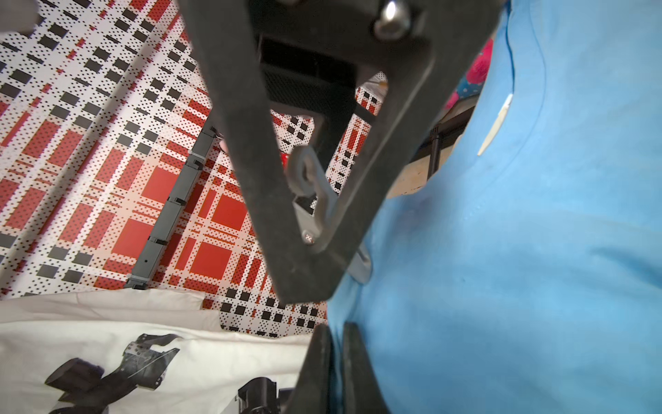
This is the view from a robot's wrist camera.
the surface at (492, 143) z distance from camera (cm): 10.6
camera-nearest of the surface at (204, 229) and the surface at (604, 329): surface at (604, 329)
viewer distance to the surface at (608, 187) (cm): 8.5
farther object (the surface at (67, 21) | the surface at (341, 324)): surface at (67, 21)
the surface at (604, 329) to the surface at (204, 229) straight line (cm): 61.4
